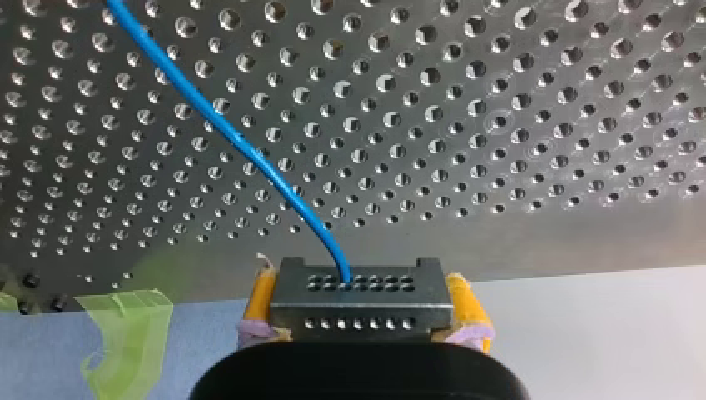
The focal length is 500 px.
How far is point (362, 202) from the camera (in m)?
0.286
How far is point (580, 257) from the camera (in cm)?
31.2
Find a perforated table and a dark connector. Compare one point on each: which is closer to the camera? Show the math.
Perforated table: at (533, 125), depth: about 24.3 cm
Dark connector: at (358, 309), depth: about 10.7 cm
Compare the depths: 10.7 < 24.3
Answer: dark connector
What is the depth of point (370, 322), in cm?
10.8
